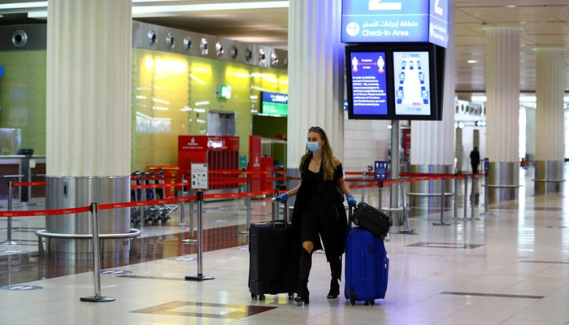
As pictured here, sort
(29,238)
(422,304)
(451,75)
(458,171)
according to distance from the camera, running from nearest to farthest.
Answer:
(422,304) → (29,238) → (451,75) → (458,171)

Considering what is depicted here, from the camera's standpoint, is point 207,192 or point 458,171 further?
point 458,171

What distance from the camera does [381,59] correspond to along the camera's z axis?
16062mm

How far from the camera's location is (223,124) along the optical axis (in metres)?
27.9

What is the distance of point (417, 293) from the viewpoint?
30.5ft

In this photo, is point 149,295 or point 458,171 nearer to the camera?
point 149,295

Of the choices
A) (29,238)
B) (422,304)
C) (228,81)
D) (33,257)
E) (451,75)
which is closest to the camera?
(422,304)

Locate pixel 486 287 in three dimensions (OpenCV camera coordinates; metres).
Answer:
(2.04, 1.26, 9.72)

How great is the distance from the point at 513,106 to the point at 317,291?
24.0 metres

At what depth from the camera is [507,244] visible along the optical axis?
14.3m

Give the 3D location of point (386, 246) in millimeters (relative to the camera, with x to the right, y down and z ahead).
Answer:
(1490, 1229, 14055)

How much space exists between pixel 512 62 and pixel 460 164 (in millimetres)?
34420

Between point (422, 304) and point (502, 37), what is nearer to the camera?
point (422, 304)

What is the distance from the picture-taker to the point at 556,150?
40125 millimetres

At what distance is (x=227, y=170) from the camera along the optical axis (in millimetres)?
26047

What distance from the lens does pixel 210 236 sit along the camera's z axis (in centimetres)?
1552

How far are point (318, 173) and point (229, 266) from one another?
113 inches

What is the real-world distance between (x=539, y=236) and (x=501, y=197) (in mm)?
12485

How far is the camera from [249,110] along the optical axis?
29.1m

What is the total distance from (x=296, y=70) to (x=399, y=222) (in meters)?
3.80

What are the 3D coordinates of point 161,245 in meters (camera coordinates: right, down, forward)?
(-1.78, 1.21, 13.92)

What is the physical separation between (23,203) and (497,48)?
53.1 feet

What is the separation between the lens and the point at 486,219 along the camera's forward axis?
1934cm
